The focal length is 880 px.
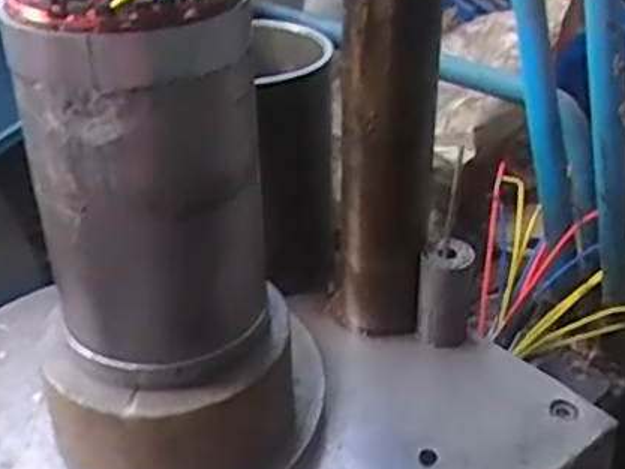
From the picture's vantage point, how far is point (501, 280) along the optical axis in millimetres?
817

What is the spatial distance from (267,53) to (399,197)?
24.9 centimetres

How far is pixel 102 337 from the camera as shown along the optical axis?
0.478 metres

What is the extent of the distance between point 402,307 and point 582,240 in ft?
0.717

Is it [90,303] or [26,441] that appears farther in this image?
[26,441]

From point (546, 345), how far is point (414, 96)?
307mm

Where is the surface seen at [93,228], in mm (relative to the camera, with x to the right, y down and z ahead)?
(-107, -3, 431)

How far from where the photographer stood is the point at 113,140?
40.1 centimetres

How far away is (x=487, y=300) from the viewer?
0.825 m

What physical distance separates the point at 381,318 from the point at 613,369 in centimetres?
23.7

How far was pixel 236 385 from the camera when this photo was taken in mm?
482

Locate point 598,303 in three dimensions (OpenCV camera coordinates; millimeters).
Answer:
(246, 59, 755)

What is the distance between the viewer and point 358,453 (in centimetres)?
56.1

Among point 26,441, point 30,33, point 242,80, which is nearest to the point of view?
point 30,33

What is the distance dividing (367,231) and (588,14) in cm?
23.1

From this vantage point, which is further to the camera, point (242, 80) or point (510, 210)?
point (510, 210)

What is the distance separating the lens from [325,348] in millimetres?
631

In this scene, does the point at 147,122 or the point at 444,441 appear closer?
the point at 147,122

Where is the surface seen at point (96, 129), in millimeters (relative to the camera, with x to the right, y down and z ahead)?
(-98, -48, 397)

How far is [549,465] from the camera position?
1.806 feet

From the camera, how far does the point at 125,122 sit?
1.299ft

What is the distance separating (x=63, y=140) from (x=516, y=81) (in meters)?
0.450

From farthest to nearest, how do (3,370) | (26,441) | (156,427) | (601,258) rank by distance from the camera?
(601,258), (3,370), (26,441), (156,427)
